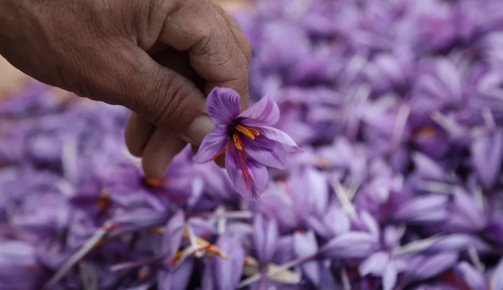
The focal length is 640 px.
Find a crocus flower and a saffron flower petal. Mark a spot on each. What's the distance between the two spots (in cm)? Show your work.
Crocus flower: at (245, 140), depth ~ 29.4 cm
Saffron flower petal: at (246, 176), depth ~ 29.2 cm
Difference in the image plane ~ 1.6 cm
Depth difference = 29.4 - 29.2 = 0.2 cm
Distance = sqrt(difference in the image plane**2 + depth difference**2) = sqrt(1.6**2 + 0.2**2) = 1.6 cm
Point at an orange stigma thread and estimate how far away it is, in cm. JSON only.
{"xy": [240, 149], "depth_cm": 29.2}
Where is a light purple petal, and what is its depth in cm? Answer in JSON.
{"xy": [350, 245], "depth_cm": 35.0}
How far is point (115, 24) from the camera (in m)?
0.275
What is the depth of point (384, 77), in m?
0.481
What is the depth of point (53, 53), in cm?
27.5
